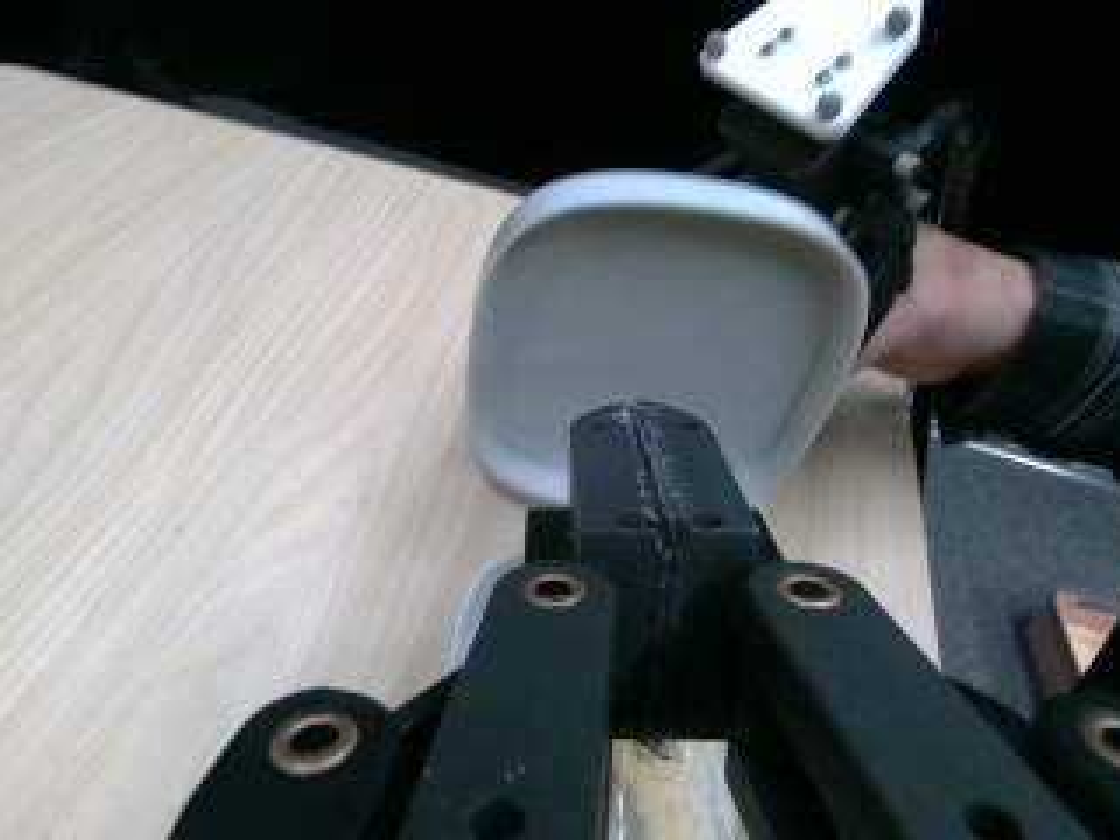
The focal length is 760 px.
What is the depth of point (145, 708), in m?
0.23
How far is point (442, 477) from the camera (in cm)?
30.8
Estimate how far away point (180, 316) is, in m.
0.35
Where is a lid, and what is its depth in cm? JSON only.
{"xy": [673, 288], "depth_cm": 14.3}
